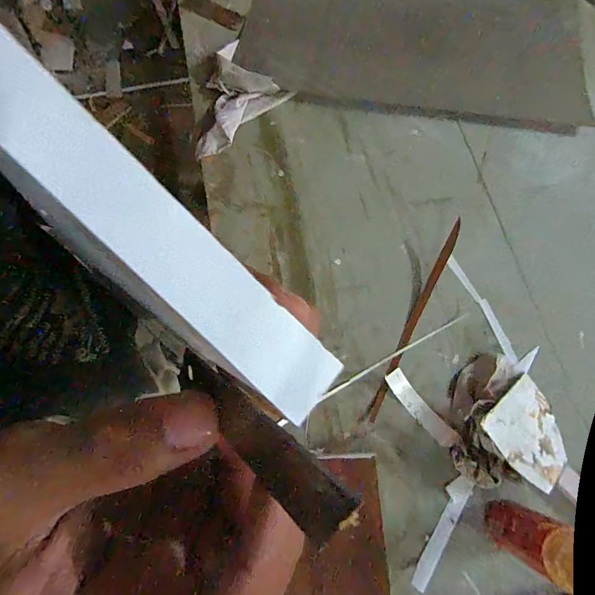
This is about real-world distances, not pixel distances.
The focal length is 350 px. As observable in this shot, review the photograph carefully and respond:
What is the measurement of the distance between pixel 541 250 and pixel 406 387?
0.310 metres

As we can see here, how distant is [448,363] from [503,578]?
257 mm

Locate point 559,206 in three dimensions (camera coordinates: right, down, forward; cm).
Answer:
(43.5, -15.0, 57.7)

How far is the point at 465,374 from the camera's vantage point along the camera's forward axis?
485 mm

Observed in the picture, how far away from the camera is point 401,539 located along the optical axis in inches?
17.17

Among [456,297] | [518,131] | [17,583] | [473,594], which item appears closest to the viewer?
[17,583]

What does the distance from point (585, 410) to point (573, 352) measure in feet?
0.258

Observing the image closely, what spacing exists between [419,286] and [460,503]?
29.1cm

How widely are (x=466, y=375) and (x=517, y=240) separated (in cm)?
23.2

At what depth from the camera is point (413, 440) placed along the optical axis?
1.521 feet

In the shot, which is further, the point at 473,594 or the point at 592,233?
the point at 592,233

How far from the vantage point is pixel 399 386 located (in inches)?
18.84

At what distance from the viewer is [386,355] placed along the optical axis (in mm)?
499

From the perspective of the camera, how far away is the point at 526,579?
0.414 meters

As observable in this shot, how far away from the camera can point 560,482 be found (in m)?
0.436

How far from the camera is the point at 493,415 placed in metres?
0.433

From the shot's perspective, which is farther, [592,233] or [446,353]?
[592,233]

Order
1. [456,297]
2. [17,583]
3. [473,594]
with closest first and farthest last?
[17,583] → [473,594] → [456,297]

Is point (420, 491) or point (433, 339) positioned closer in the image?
point (420, 491)

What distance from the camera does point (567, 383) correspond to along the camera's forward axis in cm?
48.8

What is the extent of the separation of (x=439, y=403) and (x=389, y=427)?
0.255 feet

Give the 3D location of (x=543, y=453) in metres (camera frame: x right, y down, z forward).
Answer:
(0.308, 0.195, 0.435)

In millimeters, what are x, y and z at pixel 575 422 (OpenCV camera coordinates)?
(373, 168, 466)
